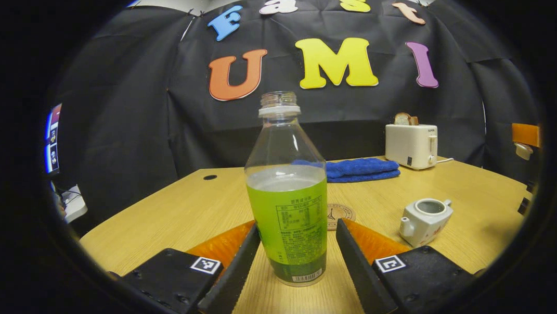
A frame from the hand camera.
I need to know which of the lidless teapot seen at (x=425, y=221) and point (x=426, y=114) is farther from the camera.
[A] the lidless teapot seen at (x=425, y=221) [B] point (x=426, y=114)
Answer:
B
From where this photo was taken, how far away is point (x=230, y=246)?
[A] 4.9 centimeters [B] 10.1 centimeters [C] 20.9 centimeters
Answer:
B
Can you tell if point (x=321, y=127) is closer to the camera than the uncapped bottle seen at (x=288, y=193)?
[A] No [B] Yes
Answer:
A
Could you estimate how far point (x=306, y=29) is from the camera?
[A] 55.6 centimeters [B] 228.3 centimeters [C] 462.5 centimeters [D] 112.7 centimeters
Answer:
A
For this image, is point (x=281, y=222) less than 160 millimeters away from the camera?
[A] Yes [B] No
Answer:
A
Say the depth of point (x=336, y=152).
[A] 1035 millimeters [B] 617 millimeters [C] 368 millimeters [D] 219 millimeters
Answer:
B
